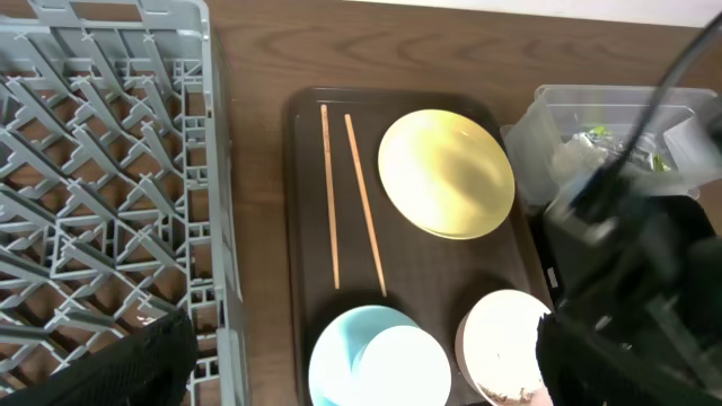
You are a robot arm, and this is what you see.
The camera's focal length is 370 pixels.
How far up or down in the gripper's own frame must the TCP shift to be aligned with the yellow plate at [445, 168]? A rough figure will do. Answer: Down 4 in
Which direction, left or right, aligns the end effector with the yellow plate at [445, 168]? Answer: Right
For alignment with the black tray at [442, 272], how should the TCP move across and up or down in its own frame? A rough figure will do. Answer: Right 4 in / down 7 in
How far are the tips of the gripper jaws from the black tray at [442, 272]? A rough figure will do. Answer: 14 in
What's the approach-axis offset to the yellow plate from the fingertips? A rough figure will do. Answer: 15 in
